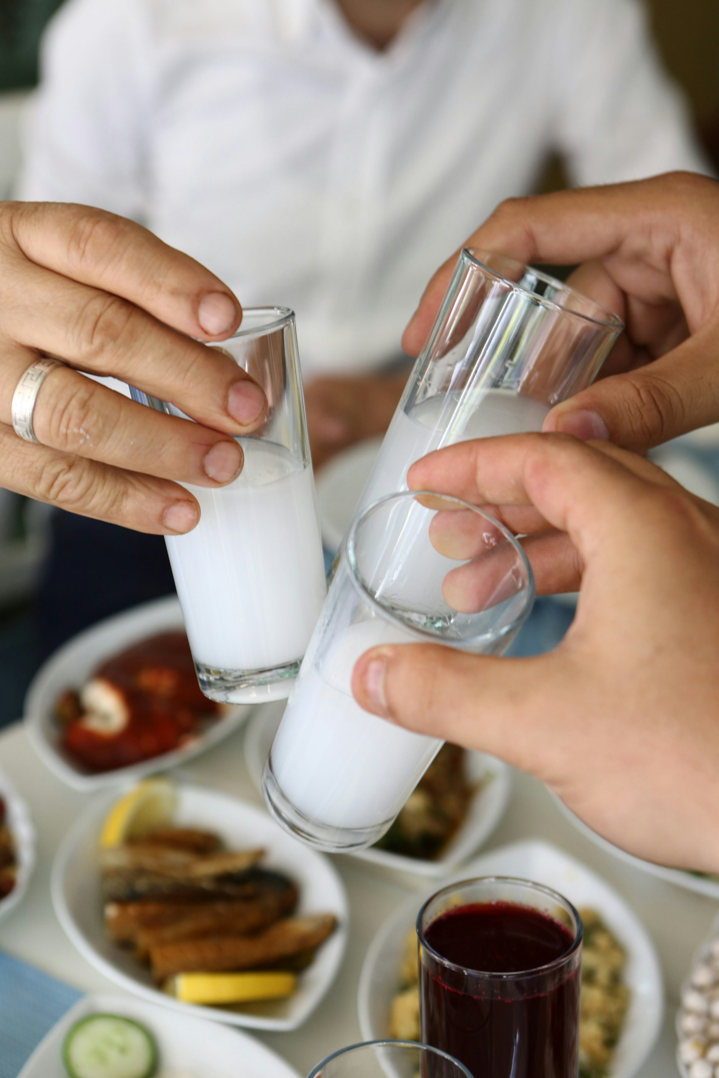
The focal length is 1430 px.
| depth of the lemon slice at [230, 987] | 23.2 inches |
| nearest pick (the clear drinking glass at [254, 534], the oval white plate at [236, 835]) | the clear drinking glass |
| camera depth of the surface at [684, 742] | 16.0 inches |
| the surface at [369, 882]-the surface at [52, 300] closer to camera | the surface at [52, 300] |
| the surface at [711, 898] distance from viewpoint | 26.0 inches |
| true distance the surface at [684, 742] to the clear drinking glass at [254, 534] | 6.4 inches |
